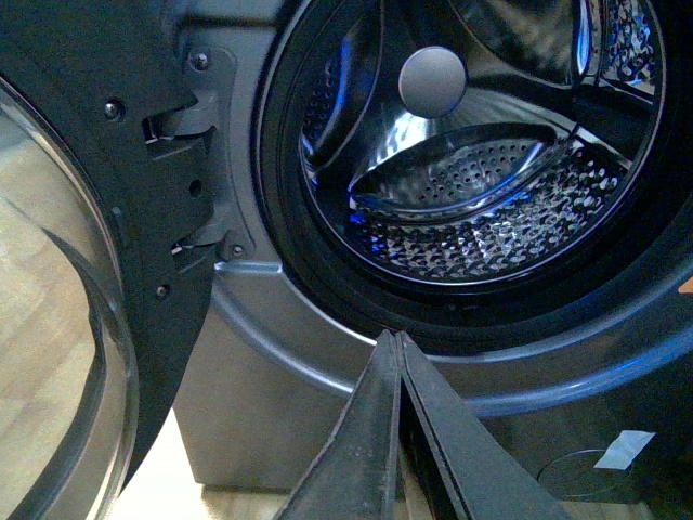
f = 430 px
the point at (292, 228) distance to camera - 35 cm.
dist the point at (165, 222) to the point at (292, 228) - 11 cm.
lens-to-point at (165, 222) distance - 26 cm.
